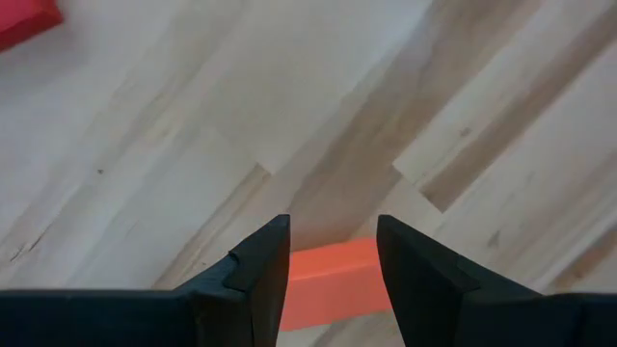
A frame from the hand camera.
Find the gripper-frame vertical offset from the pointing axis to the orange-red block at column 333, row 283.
down: 5.1 centimeters
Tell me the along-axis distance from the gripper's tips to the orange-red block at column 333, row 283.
3.5 centimeters
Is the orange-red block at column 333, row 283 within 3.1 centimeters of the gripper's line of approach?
no
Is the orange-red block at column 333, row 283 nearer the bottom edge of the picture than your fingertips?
yes
